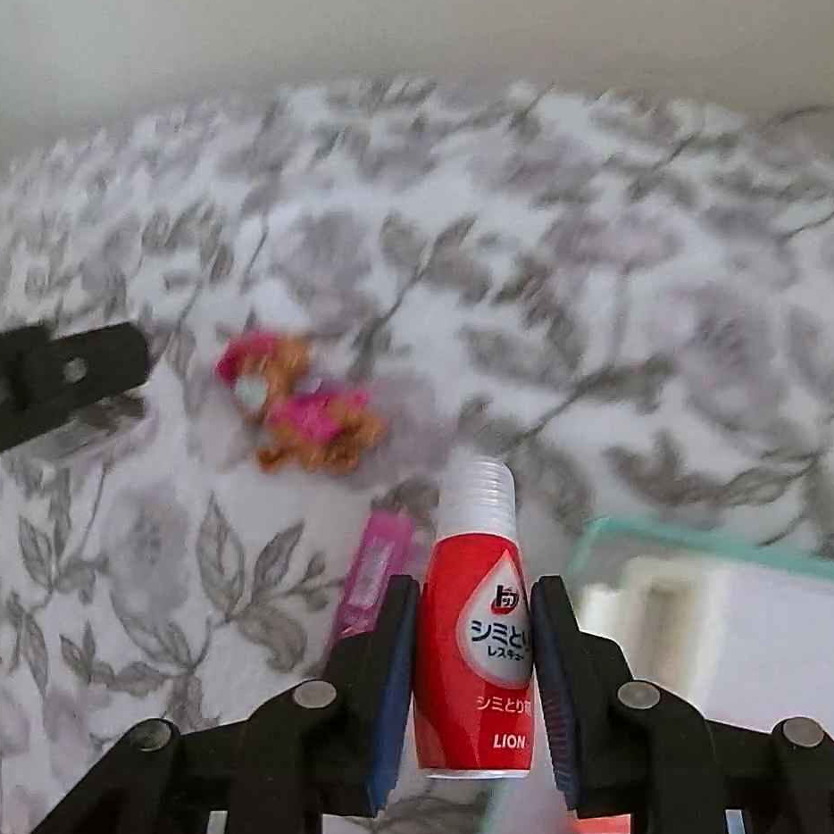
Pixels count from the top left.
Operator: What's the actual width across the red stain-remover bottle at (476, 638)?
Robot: 2.2cm
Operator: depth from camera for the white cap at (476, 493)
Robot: 12.6cm
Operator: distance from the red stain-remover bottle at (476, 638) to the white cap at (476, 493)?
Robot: 3.6cm
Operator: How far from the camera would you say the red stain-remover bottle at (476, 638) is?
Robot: 10.1cm
